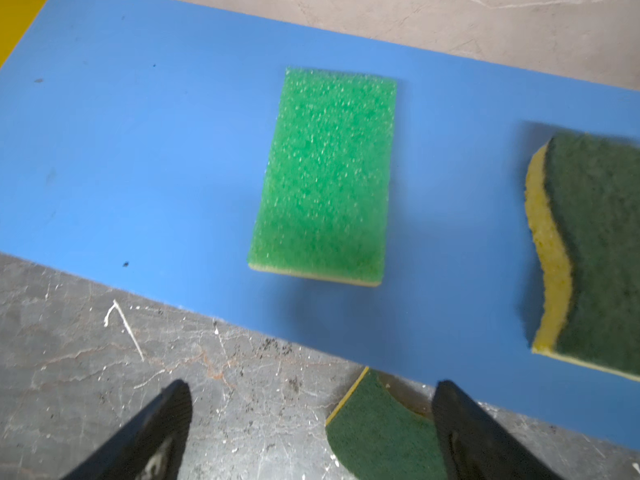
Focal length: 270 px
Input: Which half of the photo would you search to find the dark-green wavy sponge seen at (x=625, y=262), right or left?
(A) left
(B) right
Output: (B) right
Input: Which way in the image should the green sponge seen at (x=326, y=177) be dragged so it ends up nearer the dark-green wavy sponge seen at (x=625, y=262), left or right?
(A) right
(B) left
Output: (A) right
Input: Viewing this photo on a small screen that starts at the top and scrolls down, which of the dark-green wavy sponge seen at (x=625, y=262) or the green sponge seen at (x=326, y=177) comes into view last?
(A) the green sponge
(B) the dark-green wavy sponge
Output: (B) the dark-green wavy sponge
